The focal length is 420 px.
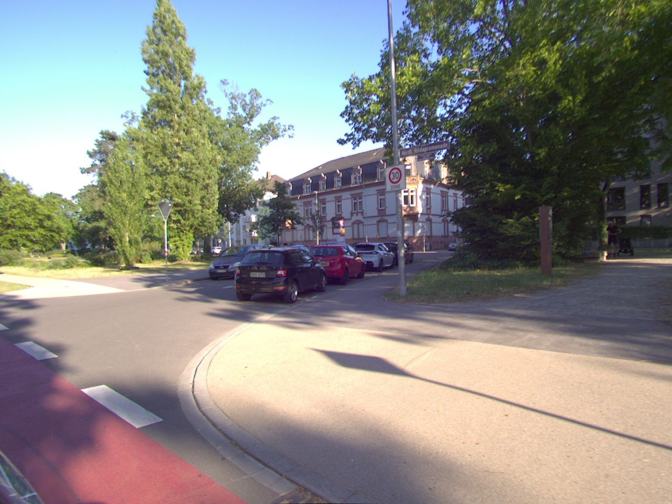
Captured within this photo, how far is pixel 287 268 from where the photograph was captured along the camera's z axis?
10.9 meters

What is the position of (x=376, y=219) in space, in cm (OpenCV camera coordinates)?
(557, -439, 5735)

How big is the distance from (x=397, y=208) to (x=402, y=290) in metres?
44.8

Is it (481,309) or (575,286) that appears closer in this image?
(481,309)

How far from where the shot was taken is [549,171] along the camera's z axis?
50.7ft

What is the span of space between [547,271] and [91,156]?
73165 millimetres

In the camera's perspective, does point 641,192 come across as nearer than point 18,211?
Yes

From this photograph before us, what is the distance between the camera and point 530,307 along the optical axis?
7.54 m

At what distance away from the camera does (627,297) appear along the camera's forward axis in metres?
7.69

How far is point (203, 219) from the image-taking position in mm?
31809

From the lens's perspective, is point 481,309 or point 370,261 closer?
point 481,309

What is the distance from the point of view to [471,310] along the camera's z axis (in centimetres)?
760

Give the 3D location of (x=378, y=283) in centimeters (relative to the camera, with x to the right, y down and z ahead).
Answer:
(139, 101, 1390)

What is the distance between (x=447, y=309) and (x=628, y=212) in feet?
145

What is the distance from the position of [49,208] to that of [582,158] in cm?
6070

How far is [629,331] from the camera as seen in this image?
5477mm

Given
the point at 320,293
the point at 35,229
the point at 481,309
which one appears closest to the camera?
the point at 481,309

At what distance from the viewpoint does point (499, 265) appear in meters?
15.3

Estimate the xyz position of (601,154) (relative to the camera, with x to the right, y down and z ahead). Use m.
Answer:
(9.84, -3.50, 15.77)

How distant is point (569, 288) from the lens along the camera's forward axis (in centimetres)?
924

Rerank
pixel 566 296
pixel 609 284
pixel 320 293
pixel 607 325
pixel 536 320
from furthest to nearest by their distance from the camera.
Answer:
pixel 320 293 > pixel 609 284 > pixel 566 296 > pixel 536 320 > pixel 607 325

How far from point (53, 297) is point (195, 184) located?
61.6ft

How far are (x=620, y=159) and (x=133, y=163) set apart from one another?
25807 mm
